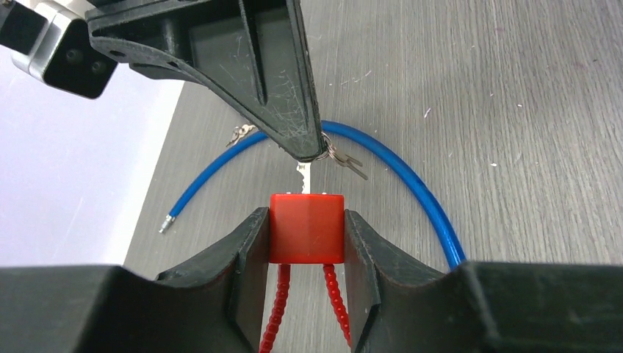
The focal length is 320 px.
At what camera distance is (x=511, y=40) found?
25.7 centimetres

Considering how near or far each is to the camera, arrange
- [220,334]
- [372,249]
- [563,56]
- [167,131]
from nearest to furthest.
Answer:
[220,334]
[372,249]
[563,56]
[167,131]

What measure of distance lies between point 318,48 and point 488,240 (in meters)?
0.320

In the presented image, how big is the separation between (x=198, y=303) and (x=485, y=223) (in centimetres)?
21.6

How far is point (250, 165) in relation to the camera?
1.379 ft

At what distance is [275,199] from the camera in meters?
0.139

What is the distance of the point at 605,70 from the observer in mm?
208

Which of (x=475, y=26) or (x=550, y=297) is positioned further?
(x=475, y=26)

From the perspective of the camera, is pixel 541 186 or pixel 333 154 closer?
pixel 333 154

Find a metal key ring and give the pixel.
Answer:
(334, 153)

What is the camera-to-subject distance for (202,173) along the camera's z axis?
475mm

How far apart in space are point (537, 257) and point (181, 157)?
0.524 m

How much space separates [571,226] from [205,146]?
47.3 cm

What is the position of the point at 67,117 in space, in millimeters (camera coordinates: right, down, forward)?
(-423, -104, 544)

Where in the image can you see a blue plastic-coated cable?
(415, 182)

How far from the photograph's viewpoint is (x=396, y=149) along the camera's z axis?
28.7cm

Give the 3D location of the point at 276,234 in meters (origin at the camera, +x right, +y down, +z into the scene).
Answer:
(-0.015, 0.024, 0.135)

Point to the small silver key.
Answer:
[303, 176]

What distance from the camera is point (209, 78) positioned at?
0.510ft

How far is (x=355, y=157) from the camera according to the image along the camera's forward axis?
314 millimetres
